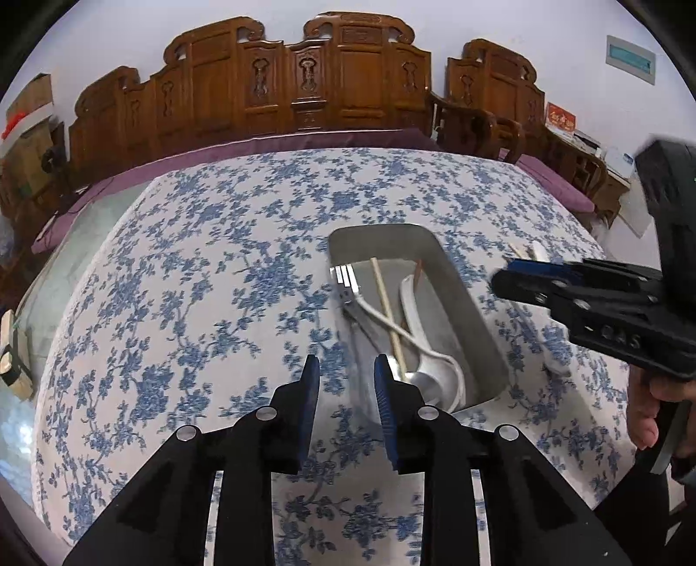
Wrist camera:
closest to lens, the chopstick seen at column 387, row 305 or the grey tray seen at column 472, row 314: grey tray
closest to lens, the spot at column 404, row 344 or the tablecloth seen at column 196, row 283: spot at column 404, row 344
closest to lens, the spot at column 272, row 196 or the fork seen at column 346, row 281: fork seen at column 346, row 281
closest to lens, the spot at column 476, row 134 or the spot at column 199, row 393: spot at column 199, row 393
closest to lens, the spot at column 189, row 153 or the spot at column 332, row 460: spot at column 332, row 460
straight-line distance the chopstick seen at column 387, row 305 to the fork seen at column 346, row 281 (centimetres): 5.1
